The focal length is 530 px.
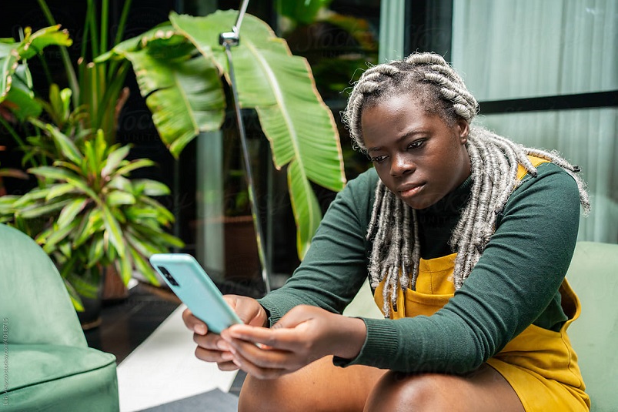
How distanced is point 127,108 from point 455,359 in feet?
10.6

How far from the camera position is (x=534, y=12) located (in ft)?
5.99

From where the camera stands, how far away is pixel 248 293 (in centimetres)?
323

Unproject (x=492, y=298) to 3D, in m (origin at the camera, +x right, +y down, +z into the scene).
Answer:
(0.28, 0.14, 0.80)

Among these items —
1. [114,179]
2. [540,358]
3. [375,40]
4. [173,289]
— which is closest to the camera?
[173,289]

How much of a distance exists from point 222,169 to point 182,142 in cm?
99

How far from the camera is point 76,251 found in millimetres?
2249

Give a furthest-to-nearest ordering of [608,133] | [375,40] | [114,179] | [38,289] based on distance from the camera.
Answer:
[375,40]
[114,179]
[608,133]
[38,289]

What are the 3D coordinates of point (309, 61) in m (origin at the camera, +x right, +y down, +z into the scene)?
(0.00, -0.81, 3.00)

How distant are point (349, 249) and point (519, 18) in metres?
1.24

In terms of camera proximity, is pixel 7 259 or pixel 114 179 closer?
pixel 7 259

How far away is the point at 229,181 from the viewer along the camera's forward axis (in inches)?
130

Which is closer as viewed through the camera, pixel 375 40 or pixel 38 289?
pixel 38 289

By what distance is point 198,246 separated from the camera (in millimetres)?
3480

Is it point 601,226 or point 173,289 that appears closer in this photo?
point 173,289

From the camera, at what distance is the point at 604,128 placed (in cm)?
168

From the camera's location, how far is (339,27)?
9.43 ft

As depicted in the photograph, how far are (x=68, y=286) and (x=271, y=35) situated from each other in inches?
54.7

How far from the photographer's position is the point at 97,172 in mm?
2228

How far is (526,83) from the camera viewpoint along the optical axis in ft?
6.11

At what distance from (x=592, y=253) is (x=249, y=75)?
4.79 feet

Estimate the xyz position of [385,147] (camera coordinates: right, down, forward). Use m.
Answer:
(0.13, -0.10, 0.90)

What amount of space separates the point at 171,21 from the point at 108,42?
1.60 metres
